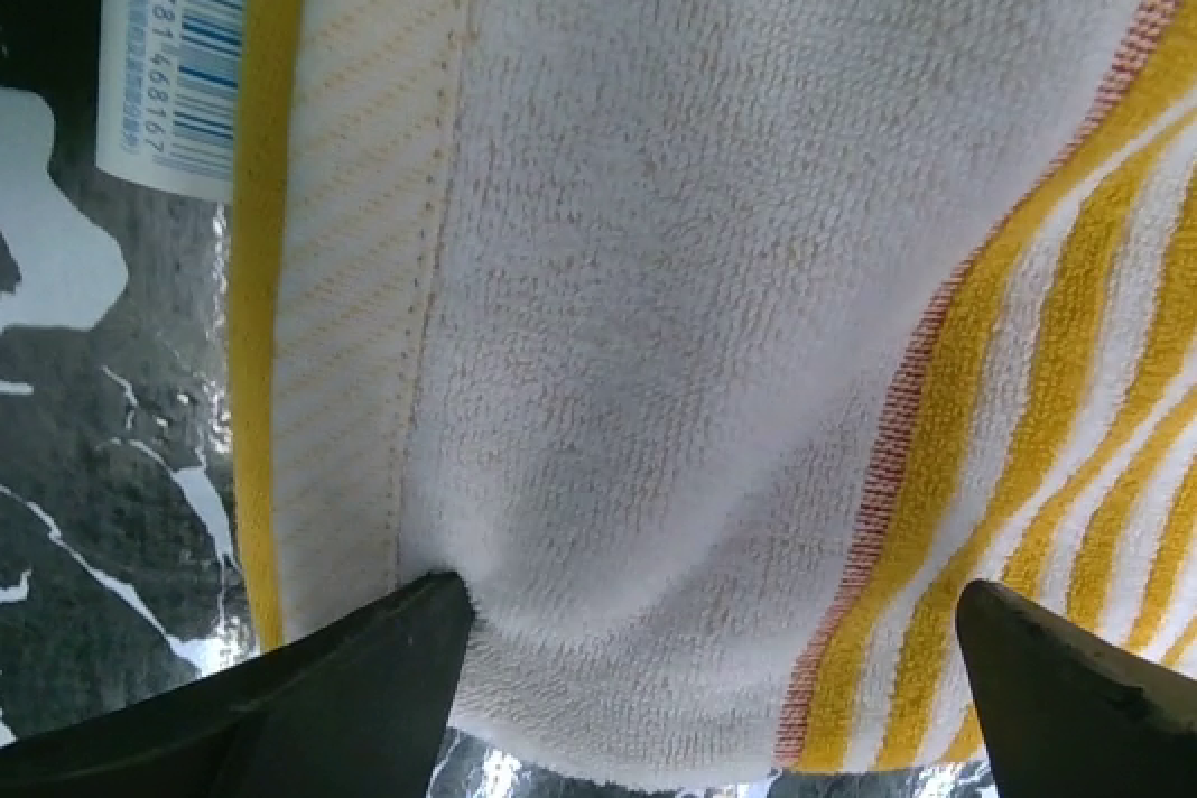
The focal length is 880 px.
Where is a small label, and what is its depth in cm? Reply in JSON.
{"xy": [171, 30], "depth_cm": 9.5}
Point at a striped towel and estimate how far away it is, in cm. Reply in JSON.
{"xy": [725, 303], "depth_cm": 11.5}
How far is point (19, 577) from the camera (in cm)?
13.5
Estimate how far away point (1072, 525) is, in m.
0.155
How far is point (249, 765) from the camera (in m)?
0.083
